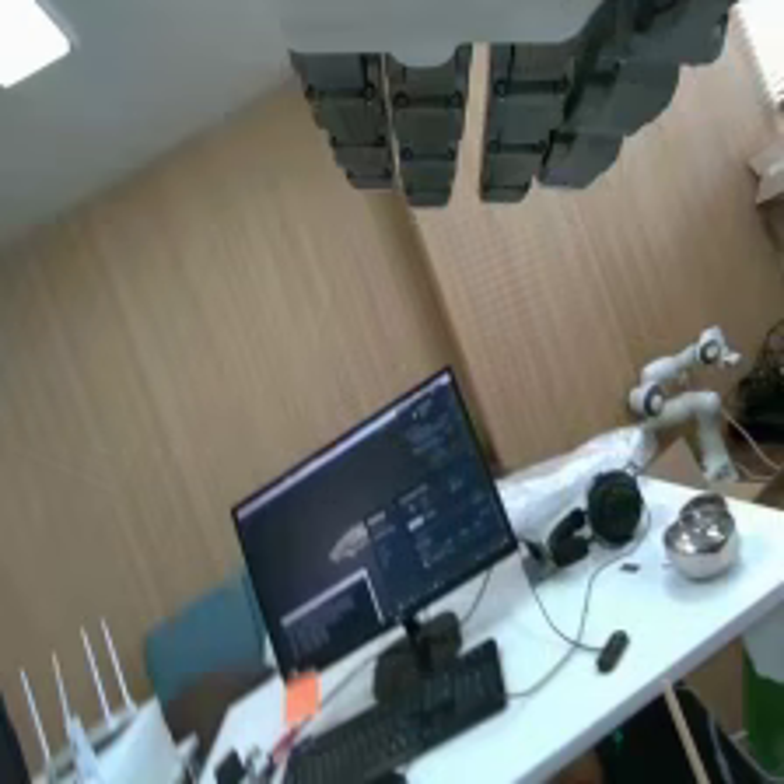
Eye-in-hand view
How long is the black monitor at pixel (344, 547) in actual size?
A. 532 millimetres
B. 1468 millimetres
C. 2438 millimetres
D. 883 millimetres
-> A
